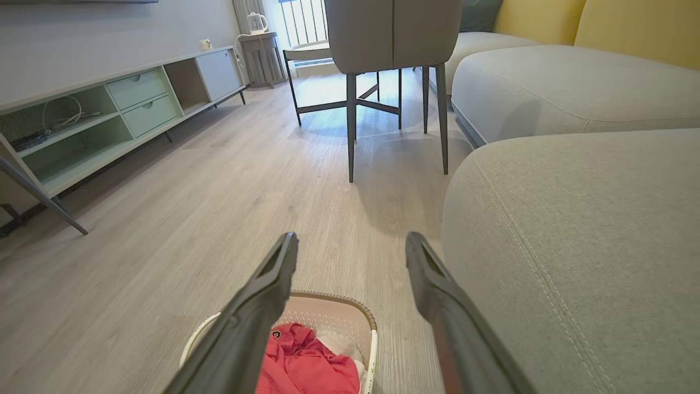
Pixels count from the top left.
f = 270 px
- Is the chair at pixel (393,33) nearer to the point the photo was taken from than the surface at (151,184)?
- Yes.
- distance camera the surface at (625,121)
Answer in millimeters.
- 538 mm.
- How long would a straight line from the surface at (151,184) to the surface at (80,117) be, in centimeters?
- 51.7 cm.
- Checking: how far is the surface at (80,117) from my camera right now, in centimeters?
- 139.1 cm.
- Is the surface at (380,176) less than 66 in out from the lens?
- Yes.
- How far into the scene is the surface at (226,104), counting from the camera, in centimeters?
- 285.9 cm.
